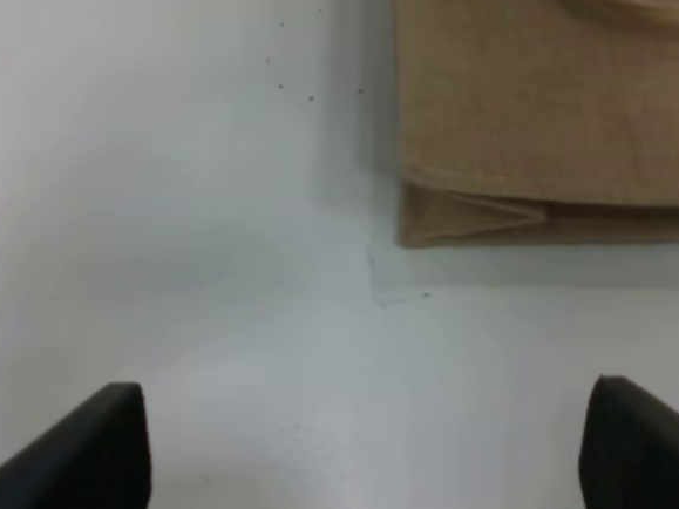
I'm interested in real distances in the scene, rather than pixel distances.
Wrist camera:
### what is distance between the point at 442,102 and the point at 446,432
181 millimetres

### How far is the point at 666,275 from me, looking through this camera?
415 millimetres

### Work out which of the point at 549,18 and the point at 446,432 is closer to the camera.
The point at 446,432

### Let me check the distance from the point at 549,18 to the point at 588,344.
207 millimetres

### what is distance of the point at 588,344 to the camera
394 millimetres

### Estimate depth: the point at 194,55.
509 millimetres

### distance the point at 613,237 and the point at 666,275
39 millimetres

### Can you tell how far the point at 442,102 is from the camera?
405 millimetres

